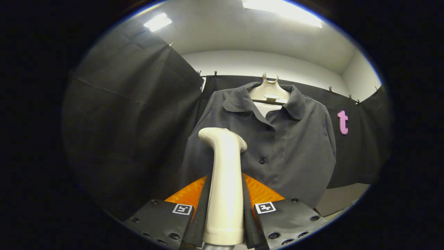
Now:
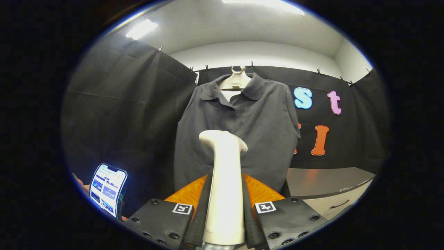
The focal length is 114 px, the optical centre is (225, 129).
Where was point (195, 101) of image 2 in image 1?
[215, 111]
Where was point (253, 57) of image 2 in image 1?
[264, 69]
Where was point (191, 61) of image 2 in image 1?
[199, 65]
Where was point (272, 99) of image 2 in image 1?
[314, 120]
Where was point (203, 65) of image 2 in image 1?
[211, 70]
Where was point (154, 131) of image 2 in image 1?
[149, 139]
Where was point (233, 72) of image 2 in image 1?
[265, 81]
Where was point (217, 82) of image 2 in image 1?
[248, 89]
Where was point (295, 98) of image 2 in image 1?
hidden
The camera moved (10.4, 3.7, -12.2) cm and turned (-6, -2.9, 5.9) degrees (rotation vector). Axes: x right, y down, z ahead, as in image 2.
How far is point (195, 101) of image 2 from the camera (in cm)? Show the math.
In image 1: (215, 111)
Lens distortion: too large to triangulate
Depth ≈ 46.2 cm
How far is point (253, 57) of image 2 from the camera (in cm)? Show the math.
In image 1: (264, 69)
Lens distortion: too large to triangulate
Depth ≈ 154.6 cm
